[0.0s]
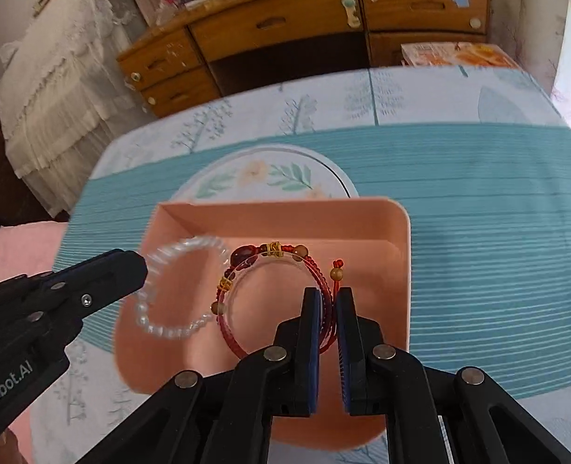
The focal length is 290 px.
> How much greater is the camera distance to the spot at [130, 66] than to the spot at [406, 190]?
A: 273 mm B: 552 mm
B: 552 mm
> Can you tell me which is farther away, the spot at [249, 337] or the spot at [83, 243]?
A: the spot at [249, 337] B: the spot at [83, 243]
B: the spot at [83, 243]
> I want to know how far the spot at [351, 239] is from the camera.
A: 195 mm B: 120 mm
A: 195 mm
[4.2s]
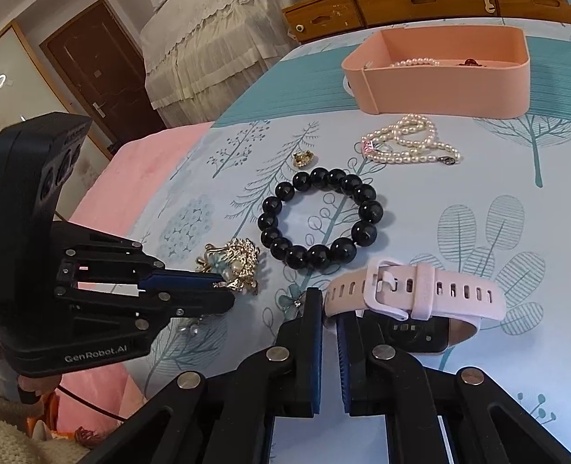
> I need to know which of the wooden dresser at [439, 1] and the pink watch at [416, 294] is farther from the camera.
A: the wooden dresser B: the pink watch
A: the wooden dresser
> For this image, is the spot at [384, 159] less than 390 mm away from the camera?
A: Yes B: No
A: Yes
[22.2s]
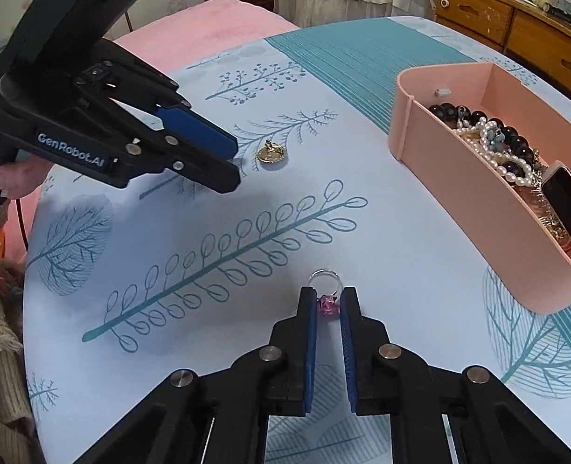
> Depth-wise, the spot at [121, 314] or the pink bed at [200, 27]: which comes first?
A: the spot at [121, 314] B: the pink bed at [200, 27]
A: the spot at [121, 314]
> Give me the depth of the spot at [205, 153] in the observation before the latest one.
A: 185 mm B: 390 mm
B: 390 mm
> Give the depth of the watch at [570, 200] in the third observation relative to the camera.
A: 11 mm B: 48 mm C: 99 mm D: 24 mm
C: 99 mm
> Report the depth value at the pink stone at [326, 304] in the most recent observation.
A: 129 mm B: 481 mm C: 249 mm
A: 129 mm
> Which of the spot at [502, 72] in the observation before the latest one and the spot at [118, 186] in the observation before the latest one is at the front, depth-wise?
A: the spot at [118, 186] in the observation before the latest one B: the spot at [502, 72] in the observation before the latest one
B: the spot at [502, 72] in the observation before the latest one
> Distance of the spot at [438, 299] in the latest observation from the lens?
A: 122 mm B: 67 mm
A: 122 mm
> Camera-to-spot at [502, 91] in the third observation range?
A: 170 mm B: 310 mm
A: 170 mm
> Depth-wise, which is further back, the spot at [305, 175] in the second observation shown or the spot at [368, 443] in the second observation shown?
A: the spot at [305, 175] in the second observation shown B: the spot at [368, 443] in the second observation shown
A: the spot at [305, 175] in the second observation shown
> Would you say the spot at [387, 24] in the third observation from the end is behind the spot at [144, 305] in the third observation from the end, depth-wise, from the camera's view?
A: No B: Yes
B: Yes
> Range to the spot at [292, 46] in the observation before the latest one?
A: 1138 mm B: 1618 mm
A: 1138 mm
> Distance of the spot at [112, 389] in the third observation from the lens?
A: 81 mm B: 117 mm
B: 117 mm
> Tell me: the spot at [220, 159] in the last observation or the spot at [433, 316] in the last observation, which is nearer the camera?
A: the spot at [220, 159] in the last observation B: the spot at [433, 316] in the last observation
B: the spot at [433, 316] in the last observation
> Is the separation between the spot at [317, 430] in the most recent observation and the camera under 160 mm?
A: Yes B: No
A: Yes
